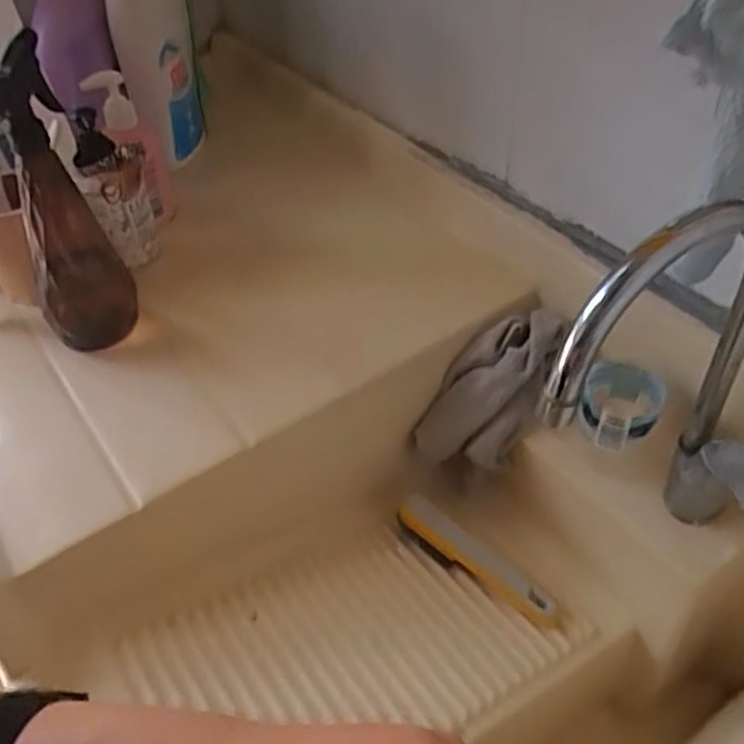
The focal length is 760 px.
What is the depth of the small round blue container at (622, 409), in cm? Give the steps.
Edge pixels: (617, 361), (617, 449)
Actual size ≈ 7.2 cm
Size in the image = 449 − 361 = 88 px
Depth = focal length × actual size ÷ size in the image = 760 × 7.2 ÷ 88 = 62.2 cm
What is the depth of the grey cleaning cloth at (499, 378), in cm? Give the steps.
Edge pixels: (537, 307), (453, 455)
Actual size ≈ 15.6 cm
Size in the image = √((537 − 453)² + (455 − 307)²) = 170 px
Depth = focal length × actual size ÷ size in the image = 760 × 15.6 ÷ 170 = 69.7 cm
